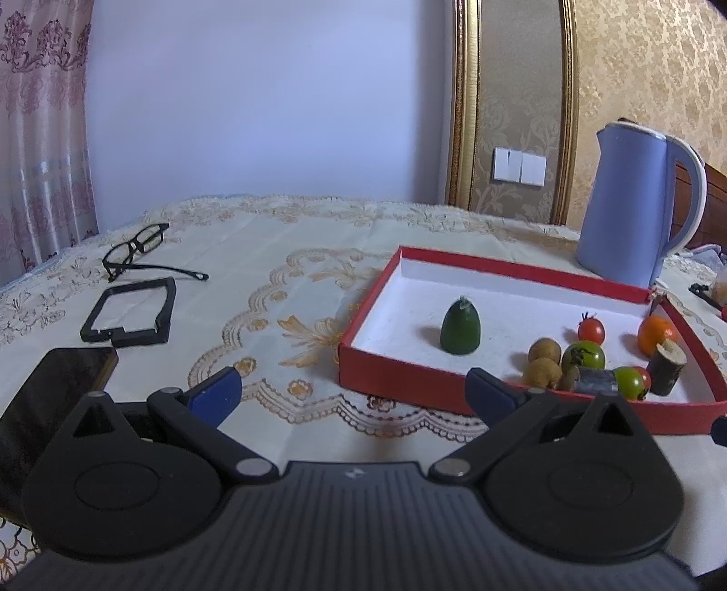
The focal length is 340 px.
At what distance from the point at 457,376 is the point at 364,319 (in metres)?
0.090

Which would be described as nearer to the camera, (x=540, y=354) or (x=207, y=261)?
(x=540, y=354)

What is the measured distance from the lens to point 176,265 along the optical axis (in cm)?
38.0

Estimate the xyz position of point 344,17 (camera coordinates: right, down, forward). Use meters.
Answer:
(-0.027, -0.767, 0.740)

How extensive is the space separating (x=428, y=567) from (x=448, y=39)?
104.0cm

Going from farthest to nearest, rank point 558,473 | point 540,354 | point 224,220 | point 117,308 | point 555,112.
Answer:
point 555,112
point 224,220
point 117,308
point 540,354
point 558,473

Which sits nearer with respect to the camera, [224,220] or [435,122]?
[224,220]

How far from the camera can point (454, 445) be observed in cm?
16.8

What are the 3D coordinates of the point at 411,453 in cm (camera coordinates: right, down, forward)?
(3.1, 8.9, 16.4)

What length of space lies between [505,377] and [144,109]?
1177mm

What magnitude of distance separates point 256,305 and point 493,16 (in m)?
0.976

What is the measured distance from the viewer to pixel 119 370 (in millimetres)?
204

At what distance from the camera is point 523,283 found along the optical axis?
1.047ft

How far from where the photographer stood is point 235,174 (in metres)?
0.932

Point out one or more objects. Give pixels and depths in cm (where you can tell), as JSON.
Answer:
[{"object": "blue kettle", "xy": [632, 204], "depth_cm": 33.4}, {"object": "red tray", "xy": [400, 377], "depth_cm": 18.8}, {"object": "phone", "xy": [50, 400]}]

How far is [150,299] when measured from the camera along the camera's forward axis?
0.980ft

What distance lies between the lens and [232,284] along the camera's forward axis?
13.28 inches

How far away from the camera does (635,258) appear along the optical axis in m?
0.350
